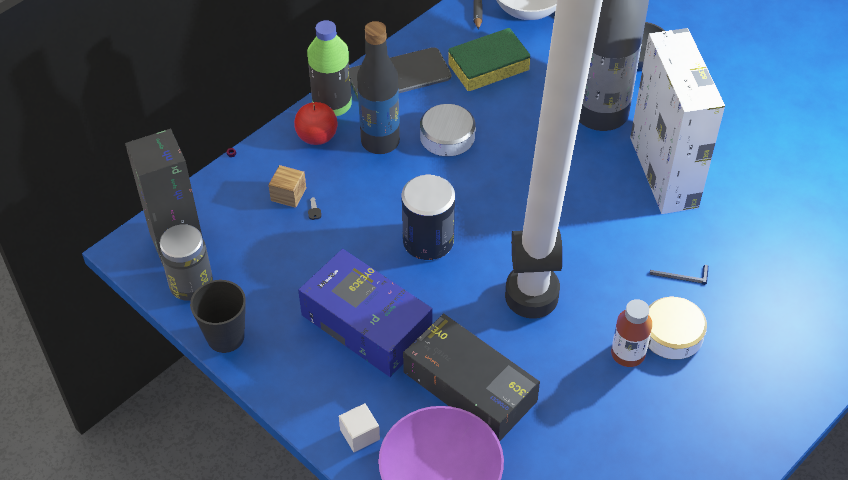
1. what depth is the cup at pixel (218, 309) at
1.78 m
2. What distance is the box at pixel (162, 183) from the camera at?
1.74 m
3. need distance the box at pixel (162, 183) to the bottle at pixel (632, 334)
0.65 m
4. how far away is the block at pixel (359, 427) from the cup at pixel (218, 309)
0.27 m
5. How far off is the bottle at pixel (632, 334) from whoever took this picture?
1.70 m
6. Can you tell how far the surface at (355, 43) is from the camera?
2.63 m
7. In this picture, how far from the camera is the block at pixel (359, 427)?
1.66 m
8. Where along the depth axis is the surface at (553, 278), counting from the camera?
1.81 m
